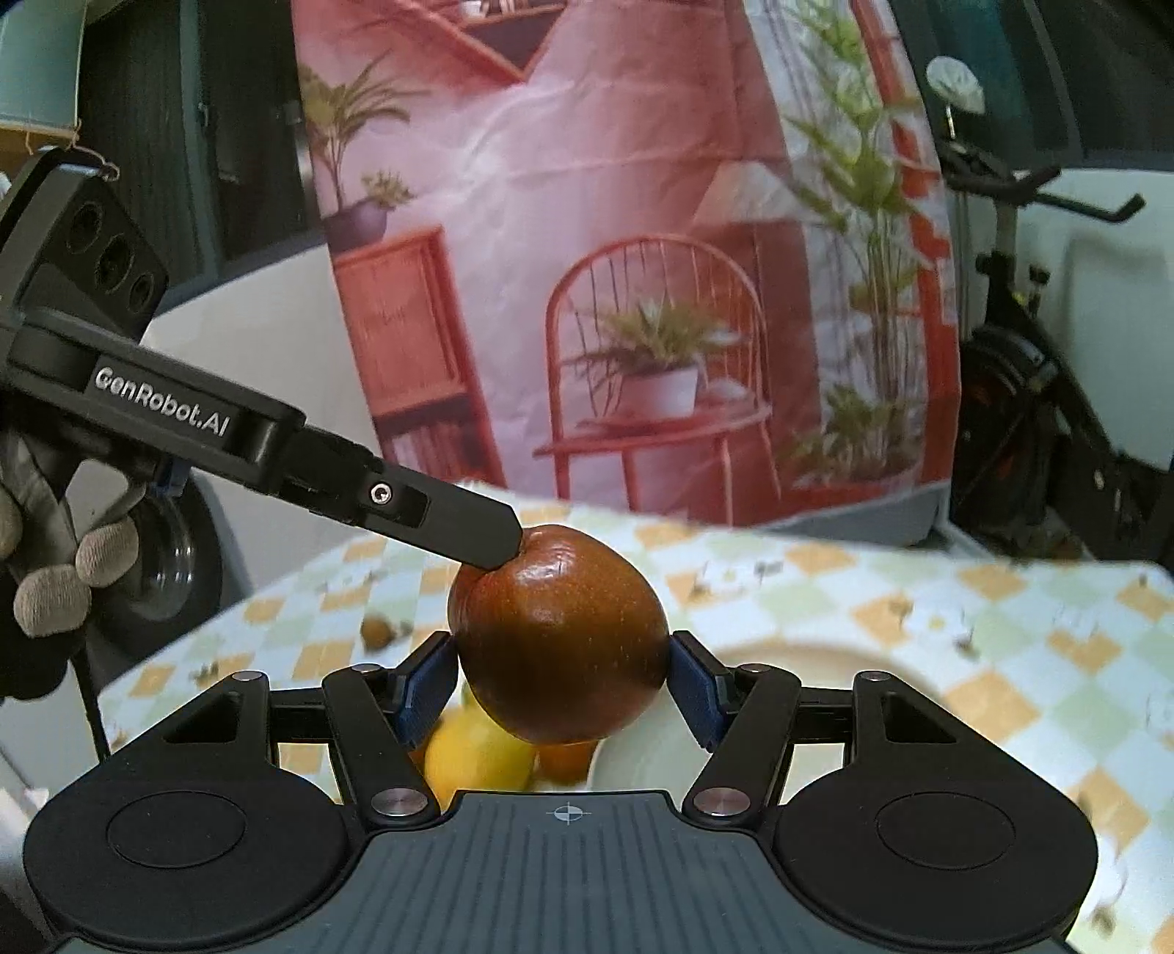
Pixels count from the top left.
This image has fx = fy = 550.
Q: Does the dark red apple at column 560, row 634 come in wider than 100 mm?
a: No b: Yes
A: a
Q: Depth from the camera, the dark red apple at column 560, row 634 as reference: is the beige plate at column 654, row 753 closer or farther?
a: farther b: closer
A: a
